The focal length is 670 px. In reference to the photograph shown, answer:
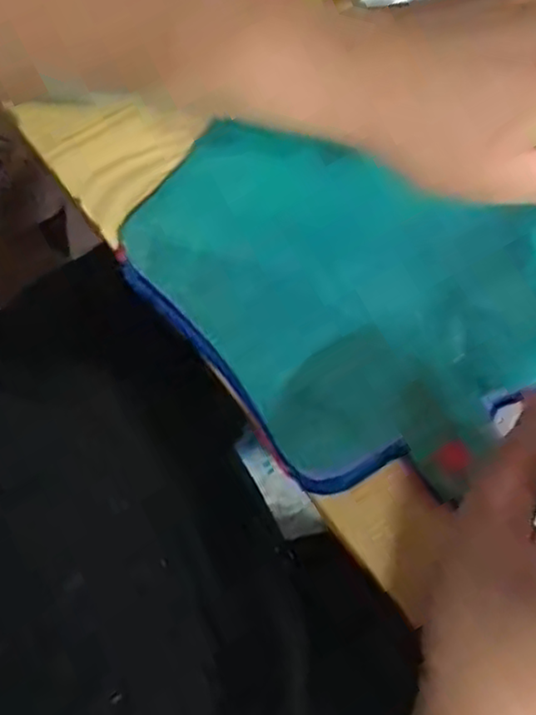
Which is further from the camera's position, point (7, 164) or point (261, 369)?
point (7, 164)

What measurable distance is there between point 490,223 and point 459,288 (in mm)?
40

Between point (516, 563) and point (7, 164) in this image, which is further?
point (7, 164)

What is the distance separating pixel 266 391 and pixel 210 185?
12.0cm

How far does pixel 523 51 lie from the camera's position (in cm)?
23.3

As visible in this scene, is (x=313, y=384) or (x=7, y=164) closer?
(x=313, y=384)

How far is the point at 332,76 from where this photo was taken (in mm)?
265

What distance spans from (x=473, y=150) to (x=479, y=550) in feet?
0.510

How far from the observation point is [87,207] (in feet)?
1.207

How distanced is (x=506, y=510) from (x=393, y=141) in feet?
0.497

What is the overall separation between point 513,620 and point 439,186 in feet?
0.541

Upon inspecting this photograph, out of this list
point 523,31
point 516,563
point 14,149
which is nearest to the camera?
point 523,31

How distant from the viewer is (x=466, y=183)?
0.897ft

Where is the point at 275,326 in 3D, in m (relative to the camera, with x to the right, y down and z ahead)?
(0.004, -0.020, 0.381)

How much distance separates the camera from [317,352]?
1.255 ft

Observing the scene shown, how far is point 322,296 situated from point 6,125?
60.4cm

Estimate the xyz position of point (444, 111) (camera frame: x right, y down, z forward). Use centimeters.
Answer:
(7.1, -9.9, 25.5)

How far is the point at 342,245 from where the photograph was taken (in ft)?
1.243

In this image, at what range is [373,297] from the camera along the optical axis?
381 millimetres

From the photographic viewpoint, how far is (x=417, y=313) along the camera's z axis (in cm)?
37.7

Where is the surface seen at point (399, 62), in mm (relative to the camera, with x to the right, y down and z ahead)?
(53, -120, 252)

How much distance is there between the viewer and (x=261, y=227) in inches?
14.84

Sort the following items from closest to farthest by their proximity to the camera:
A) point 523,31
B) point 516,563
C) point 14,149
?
point 523,31 → point 516,563 → point 14,149
